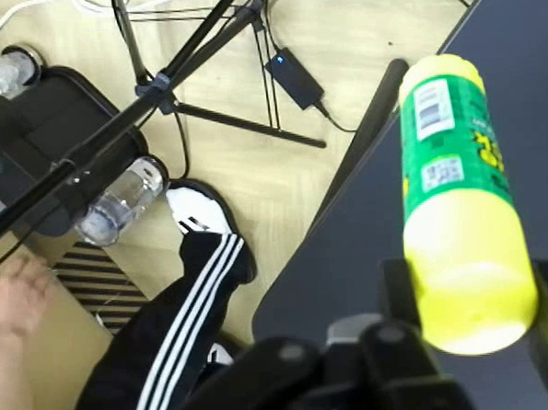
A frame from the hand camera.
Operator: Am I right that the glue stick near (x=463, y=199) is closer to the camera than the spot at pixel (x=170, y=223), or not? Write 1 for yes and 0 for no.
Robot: 1
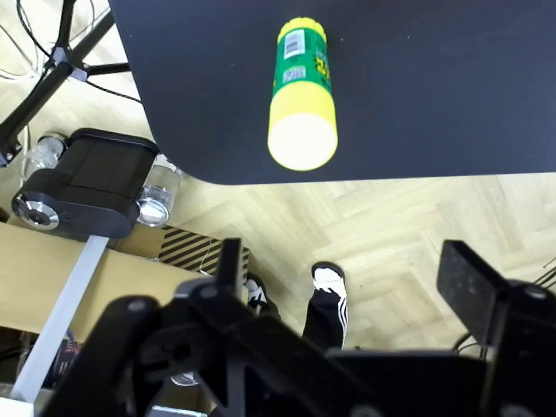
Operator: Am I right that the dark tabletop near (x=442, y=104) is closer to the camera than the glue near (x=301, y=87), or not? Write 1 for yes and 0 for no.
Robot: 0
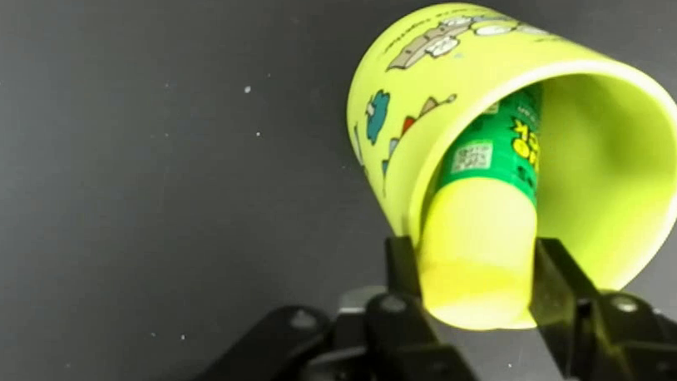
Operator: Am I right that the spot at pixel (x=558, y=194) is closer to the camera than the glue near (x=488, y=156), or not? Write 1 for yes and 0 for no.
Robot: 0
